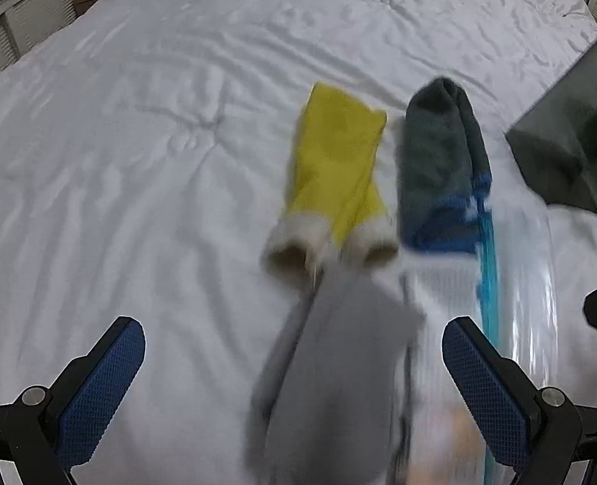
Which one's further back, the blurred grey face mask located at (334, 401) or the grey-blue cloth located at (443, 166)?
grey-blue cloth
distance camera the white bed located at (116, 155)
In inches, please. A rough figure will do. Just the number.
11
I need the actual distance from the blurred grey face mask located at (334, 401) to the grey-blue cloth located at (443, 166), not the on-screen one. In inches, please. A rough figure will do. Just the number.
7
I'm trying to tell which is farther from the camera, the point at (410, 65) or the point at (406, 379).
point at (410, 65)
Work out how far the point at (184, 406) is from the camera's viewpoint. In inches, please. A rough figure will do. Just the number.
7
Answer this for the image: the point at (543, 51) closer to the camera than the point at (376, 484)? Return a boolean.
False
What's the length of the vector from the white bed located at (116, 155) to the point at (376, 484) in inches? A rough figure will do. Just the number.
12
